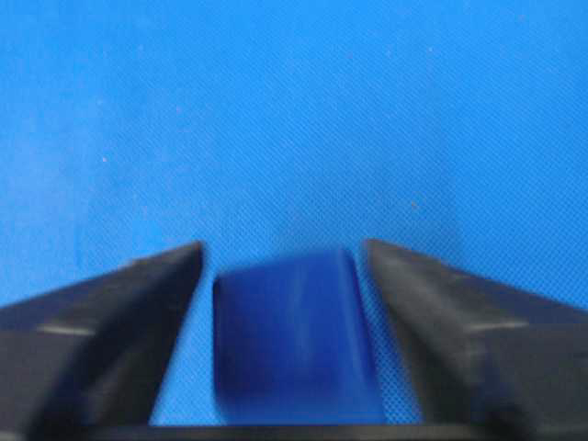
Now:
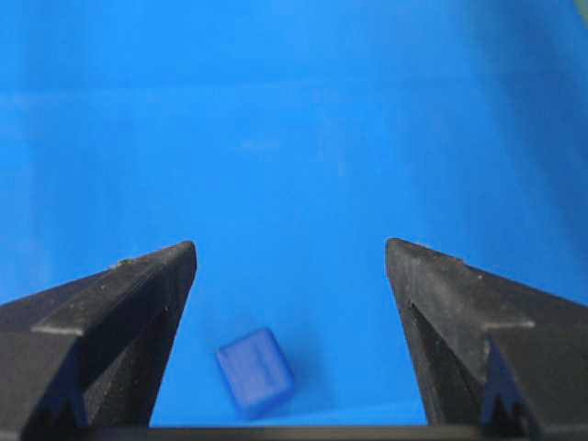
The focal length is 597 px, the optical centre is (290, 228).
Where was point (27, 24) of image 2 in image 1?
out of view
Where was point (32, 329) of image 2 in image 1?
on the gripper
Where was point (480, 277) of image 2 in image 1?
on the gripper
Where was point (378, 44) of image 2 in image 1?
out of view
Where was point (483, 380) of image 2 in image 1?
on the gripper
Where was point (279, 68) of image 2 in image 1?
out of view
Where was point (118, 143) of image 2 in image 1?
out of view
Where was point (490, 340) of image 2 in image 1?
on the gripper
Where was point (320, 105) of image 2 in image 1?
out of view
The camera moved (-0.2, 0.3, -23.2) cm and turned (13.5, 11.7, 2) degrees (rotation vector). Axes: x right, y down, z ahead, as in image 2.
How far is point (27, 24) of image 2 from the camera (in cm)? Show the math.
Match in image 1: out of view, so can't triangulate
Depth by eye ≈ 54.8 cm
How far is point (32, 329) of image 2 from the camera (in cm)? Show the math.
Match in image 1: it moves with the camera, so can't triangulate
Depth by eye ≈ 8.9 cm
